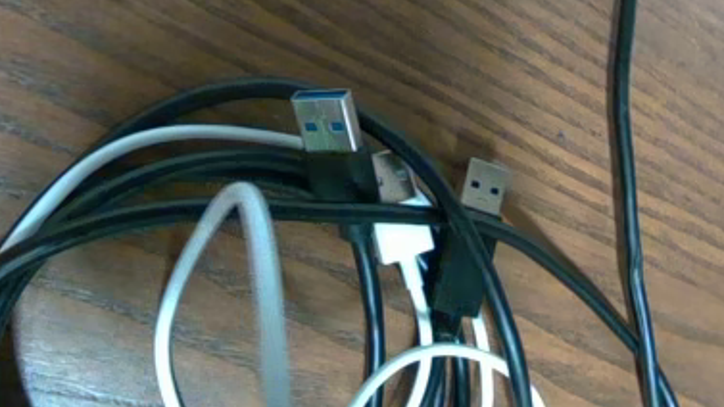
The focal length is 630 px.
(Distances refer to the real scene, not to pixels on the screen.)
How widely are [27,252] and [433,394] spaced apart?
0.318ft

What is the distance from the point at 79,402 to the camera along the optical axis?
0.436 feet

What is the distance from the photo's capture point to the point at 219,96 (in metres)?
0.14

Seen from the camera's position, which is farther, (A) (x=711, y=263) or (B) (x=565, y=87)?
(A) (x=711, y=263)

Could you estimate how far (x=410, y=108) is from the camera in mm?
159

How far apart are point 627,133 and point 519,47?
0.04 meters

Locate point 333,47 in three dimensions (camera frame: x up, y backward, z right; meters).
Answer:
(0.037, -0.151, -0.007)

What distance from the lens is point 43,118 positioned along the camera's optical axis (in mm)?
128

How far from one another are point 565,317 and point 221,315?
0.10 m

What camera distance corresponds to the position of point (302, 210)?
0.13m

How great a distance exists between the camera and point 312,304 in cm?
15.2

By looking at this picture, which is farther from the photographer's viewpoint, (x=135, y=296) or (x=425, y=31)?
(x=425, y=31)

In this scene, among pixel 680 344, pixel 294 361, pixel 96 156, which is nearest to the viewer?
pixel 96 156

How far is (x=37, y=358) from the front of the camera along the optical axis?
130 mm

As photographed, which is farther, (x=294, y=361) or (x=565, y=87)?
(x=565, y=87)

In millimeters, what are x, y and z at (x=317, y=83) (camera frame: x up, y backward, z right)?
(28, -149, -10)

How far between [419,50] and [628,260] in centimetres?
9.3

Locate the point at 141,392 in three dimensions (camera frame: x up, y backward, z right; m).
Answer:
(-0.042, -0.137, -0.049)

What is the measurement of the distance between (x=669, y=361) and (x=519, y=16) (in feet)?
0.41

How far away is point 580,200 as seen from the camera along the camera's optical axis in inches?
7.15

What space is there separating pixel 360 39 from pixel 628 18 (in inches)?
3.36

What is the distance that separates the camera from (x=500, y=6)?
168 millimetres

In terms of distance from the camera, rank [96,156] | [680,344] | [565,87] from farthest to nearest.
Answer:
[680,344] > [565,87] > [96,156]
